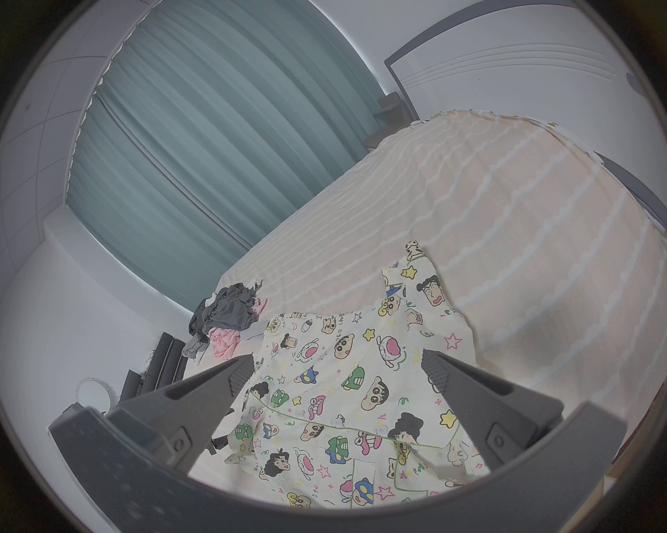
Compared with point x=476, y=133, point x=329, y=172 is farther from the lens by 1.019 m.
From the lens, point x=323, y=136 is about 1.162 m away.
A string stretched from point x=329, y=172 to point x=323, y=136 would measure 0.286 m.
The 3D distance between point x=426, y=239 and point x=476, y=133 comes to 0.347 m.
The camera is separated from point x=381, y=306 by 0.332 m.
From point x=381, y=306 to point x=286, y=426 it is 0.311 m.
